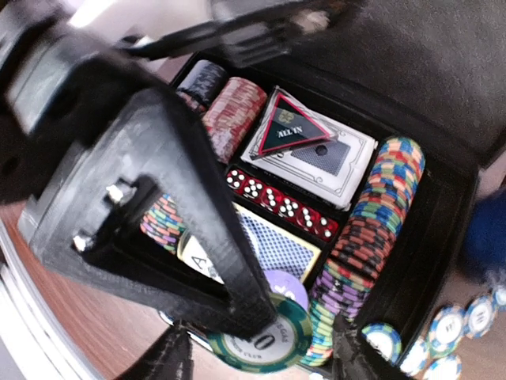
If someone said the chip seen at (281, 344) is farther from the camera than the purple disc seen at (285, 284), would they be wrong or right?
wrong
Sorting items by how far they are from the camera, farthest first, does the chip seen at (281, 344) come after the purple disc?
yes
